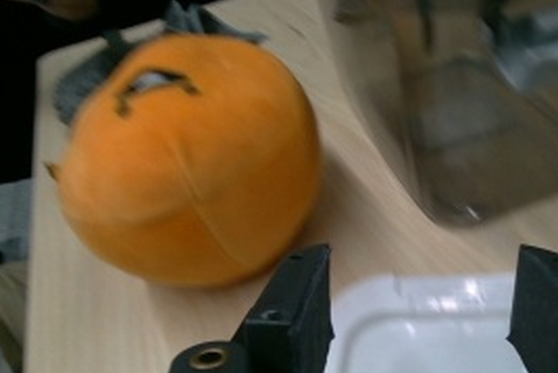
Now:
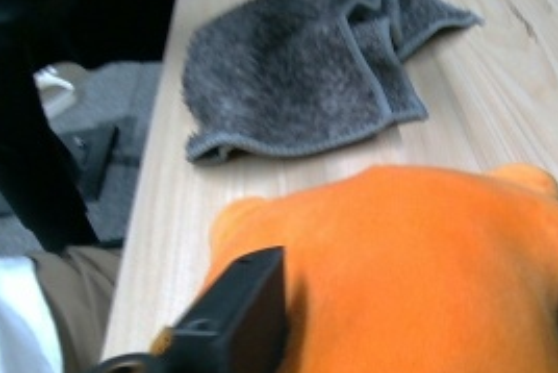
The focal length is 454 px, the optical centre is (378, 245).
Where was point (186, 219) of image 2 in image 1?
hidden
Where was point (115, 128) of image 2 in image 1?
out of view
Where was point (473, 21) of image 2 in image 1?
[263, 39]
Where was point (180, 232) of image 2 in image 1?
hidden
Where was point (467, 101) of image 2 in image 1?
hidden
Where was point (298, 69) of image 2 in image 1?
hidden
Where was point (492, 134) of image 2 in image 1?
hidden
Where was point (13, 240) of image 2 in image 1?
out of view
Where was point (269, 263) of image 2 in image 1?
on the gripper
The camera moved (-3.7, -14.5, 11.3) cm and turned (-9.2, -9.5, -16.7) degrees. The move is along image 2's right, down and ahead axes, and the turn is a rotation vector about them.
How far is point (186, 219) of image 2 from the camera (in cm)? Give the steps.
Same point in image 1: hidden, so can't triangulate
Estimated depth ≈ 23.6 cm
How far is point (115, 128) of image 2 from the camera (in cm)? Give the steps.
Same point in image 1: out of view, so can't triangulate
Estimated depth ≈ 135.2 cm
